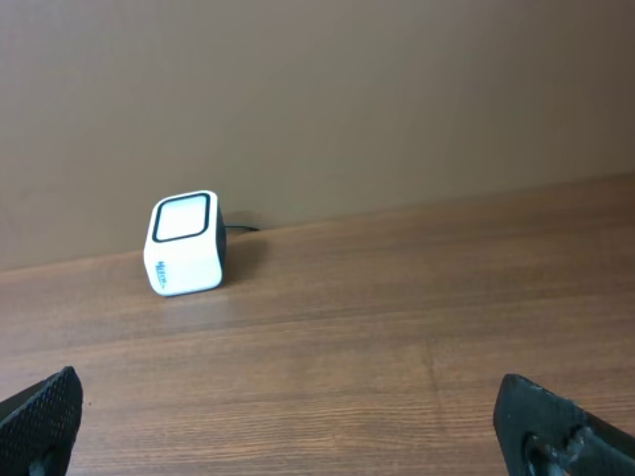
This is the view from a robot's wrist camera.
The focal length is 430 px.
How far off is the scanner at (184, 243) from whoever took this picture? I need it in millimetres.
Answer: The depth is 494 millimetres.
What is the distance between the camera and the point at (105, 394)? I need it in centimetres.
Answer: About 37.5 centimetres from the camera.
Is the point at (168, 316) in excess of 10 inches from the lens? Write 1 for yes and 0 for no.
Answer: 1
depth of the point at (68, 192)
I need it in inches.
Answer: 24.3 inches, roughly.
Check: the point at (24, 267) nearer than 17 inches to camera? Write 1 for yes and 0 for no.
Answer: 0
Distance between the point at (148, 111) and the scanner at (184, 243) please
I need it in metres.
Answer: It's about 0.206 metres.
